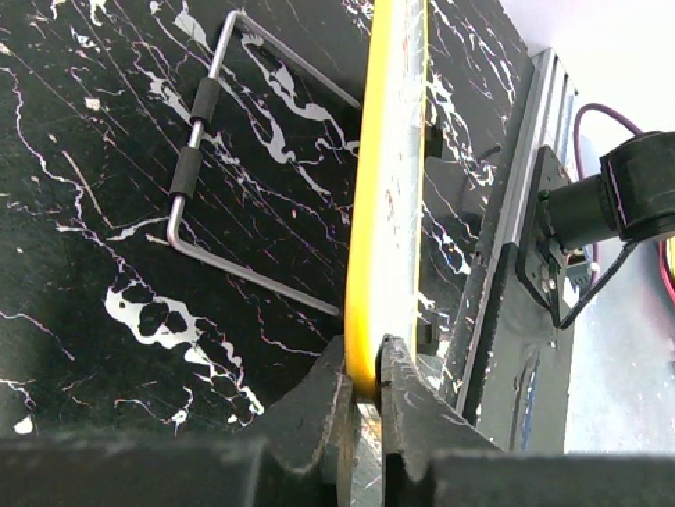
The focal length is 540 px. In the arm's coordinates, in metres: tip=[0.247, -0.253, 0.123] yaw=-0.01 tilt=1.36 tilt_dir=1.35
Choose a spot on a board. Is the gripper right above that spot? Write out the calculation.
Board: at (384, 246)
Where the gripper would land: (168, 404)
Gap right in the image ~ -0.021 m, ignoring height (the point only appears right of the landing spot because of the viewpoint)
Gap up in the image ~ 0.014 m
Image right, in the arm's axes = (cos(yaw), sin(yaw)) = (cos(-0.01), sin(-0.01)) = (1.000, -0.010)
Image up, in the arm's axes = (-sin(yaw), cos(yaw)) = (0.010, 1.000)
Move = gap right * image right + gap up * image up = -0.021 * (1.000, -0.010) + 0.014 * (0.010, 1.000) = (-0.021, 0.014) m
New position = tip + move = (0.247, -0.253) + (-0.021, 0.014) = (0.226, -0.239) m
Distance to move = sqrt((-0.021)**2 + 0.014**2) = 0.025 m
Lined up (within 0.02 m)? 0.025 >= 0.02, so no
